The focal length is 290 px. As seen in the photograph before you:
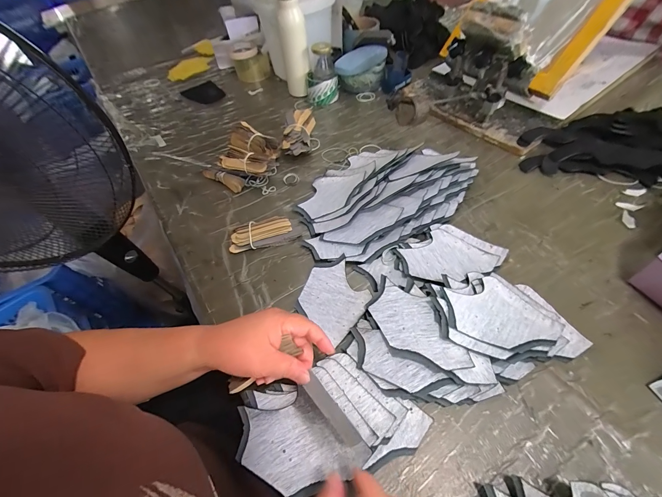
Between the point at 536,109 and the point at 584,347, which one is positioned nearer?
the point at 584,347

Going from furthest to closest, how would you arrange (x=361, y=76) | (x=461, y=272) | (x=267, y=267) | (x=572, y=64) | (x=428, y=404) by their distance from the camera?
1. (x=361, y=76)
2. (x=572, y=64)
3. (x=267, y=267)
4. (x=461, y=272)
5. (x=428, y=404)

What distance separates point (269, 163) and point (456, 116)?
44.6 centimetres

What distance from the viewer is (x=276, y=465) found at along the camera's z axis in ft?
0.981

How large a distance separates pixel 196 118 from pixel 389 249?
2.063 ft

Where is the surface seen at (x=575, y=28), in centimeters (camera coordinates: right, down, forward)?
(46.4, -41.9, 54.9)

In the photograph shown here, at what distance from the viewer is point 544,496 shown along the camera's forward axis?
0.269 meters

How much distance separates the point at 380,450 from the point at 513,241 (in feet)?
1.192

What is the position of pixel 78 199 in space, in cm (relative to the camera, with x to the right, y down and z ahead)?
(-41.6, -8.2, 47.6)

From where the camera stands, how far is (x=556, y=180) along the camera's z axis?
532 millimetres

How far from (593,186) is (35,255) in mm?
984

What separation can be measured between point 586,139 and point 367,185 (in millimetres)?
441

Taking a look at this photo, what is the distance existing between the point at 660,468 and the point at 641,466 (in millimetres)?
16

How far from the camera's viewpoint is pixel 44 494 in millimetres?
165

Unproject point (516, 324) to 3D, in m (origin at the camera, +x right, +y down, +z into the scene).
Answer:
(0.231, 0.094, 0.360)

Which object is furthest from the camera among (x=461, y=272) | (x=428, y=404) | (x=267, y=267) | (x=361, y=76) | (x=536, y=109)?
(x=361, y=76)

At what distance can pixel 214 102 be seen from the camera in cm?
79.2

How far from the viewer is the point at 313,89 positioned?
733 millimetres

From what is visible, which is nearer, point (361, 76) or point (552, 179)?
point (552, 179)

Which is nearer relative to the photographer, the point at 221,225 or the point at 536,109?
the point at 221,225

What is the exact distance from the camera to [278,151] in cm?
60.9

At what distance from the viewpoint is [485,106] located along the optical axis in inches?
23.39

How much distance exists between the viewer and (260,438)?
31.5cm
